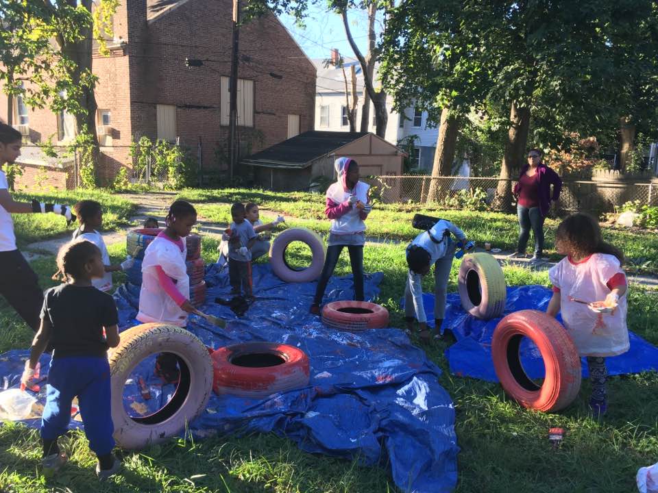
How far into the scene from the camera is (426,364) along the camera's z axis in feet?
15.6

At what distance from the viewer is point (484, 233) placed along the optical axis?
36.8 ft

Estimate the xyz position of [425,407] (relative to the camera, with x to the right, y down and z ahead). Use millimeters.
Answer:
(703, 1171, 3916)

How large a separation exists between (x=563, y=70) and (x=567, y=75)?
0.42 feet

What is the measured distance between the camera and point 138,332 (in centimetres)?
351

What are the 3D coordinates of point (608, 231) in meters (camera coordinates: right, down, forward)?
(6.64, -0.37, 12.84)

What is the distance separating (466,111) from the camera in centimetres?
1291

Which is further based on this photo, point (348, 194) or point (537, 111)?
point (537, 111)

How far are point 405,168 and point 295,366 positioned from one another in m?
24.8

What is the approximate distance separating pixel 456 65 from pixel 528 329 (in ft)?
33.8

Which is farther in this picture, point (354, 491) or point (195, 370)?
point (195, 370)

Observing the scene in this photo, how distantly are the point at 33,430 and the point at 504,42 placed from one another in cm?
1217

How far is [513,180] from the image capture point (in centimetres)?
1478

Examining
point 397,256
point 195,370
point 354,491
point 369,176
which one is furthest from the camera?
point 369,176

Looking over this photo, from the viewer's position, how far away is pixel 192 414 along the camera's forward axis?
369 cm

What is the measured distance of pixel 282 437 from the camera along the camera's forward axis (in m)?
3.70

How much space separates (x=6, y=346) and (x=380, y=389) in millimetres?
3480

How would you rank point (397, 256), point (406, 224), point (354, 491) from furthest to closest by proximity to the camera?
point (406, 224)
point (397, 256)
point (354, 491)

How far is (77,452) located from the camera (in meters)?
3.44

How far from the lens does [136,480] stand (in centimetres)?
319

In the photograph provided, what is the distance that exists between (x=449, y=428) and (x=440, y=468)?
379 millimetres

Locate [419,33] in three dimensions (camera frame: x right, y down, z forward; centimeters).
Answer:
(247, -585, 1480)

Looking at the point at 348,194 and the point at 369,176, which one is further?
the point at 369,176
